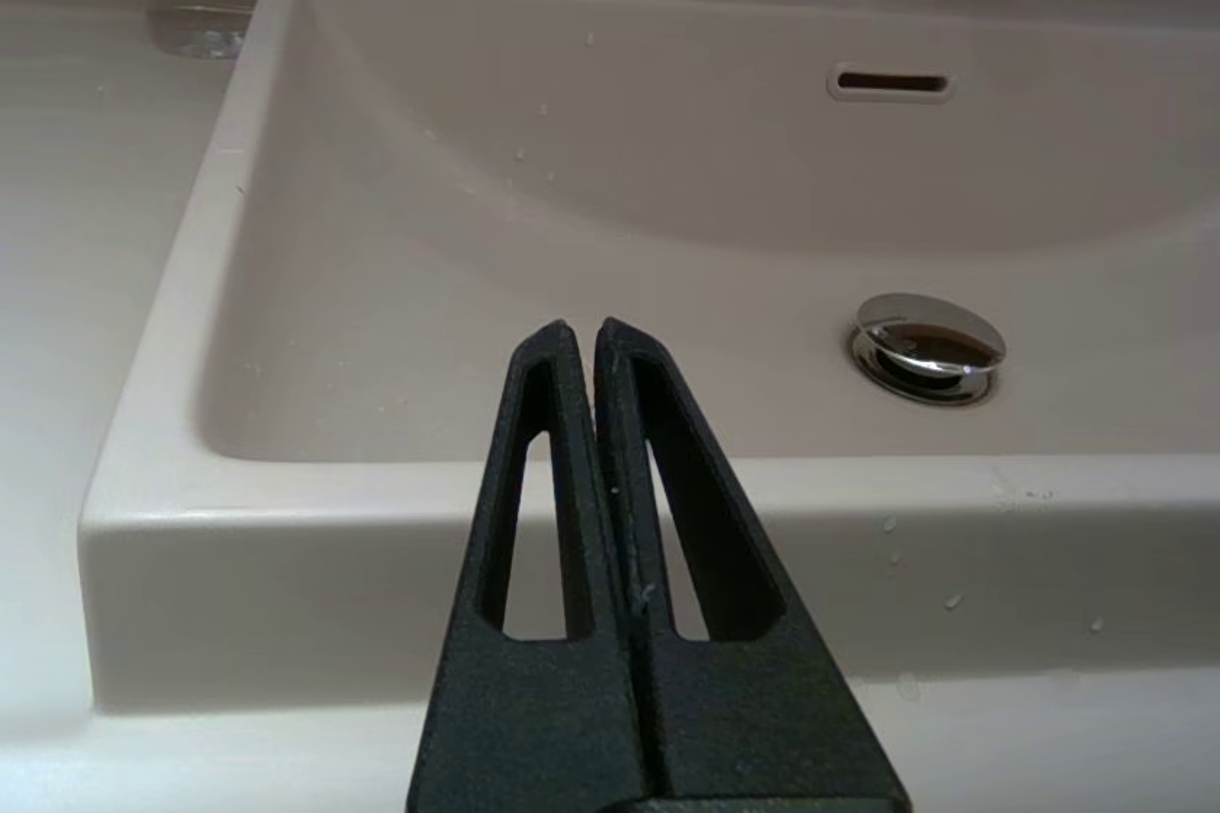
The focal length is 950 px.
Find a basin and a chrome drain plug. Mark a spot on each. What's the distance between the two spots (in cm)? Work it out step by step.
Basin: pixel (548, 134), depth ≈ 48.1 cm
Chrome drain plug: pixel (924, 345), depth ≈ 44.2 cm
Gap across the image ≈ 20.5 cm
Depth gap = 48.1 - 44.2 = 3.9 cm
Distance = √(gap across the image² + depth gap²) = √(20.5² + 3.9²) = 20.9 cm
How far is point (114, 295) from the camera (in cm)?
33.1
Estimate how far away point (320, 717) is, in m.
0.207
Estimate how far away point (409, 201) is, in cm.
44.0
